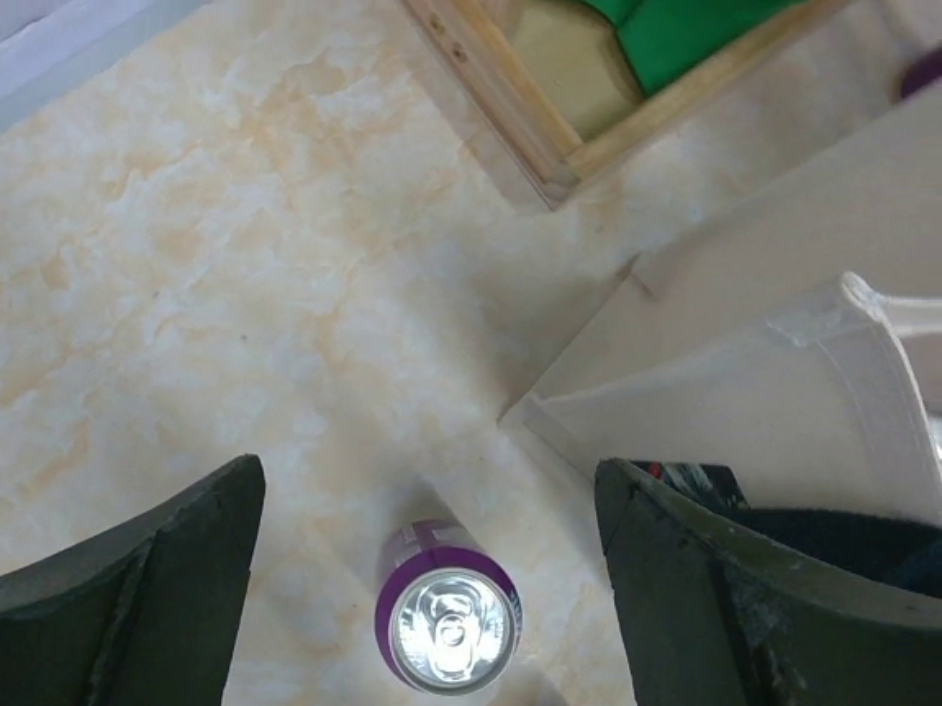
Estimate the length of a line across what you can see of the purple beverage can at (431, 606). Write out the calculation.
Real span ≈ 6.2 cm
Edge pixels: (377, 602), (521, 614)
Span in pixels = √((521 − 377)² + (614 − 602)²) = 144 px
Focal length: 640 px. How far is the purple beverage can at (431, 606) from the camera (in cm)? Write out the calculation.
Depth = focal length × real span / span in pixels = 640 × 6.2 / 144 = 27.6 cm
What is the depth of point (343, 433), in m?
0.384
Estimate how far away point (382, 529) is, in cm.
38.0
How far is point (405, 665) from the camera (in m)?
0.267
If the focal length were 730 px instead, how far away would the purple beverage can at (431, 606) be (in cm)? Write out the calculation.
Depth = focal length × real span / span in pixels = 730 × 6.2 / 144 = 31.4 cm
